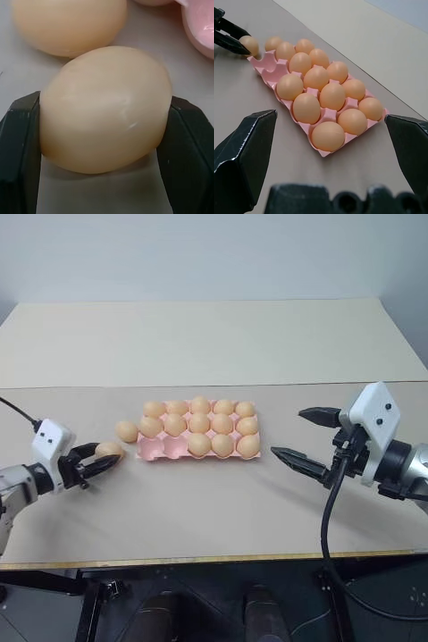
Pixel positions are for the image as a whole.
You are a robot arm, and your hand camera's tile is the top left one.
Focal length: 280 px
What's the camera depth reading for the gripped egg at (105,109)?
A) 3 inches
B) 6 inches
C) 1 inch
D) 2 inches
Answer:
A)
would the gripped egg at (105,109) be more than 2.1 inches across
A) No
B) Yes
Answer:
A)
